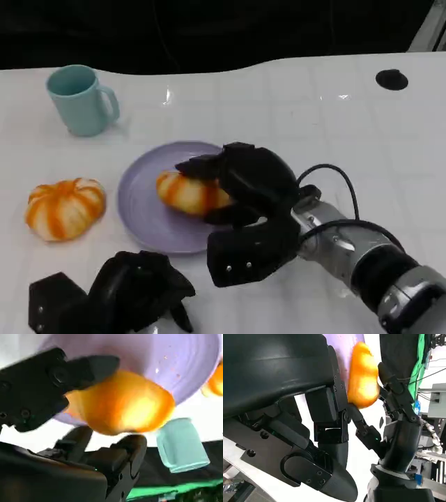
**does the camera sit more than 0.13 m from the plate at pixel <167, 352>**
yes

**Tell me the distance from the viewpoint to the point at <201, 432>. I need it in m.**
approx. 0.49 m

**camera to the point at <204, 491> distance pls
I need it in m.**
approx. 4.10 m

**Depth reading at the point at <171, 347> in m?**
approx. 0.19 m

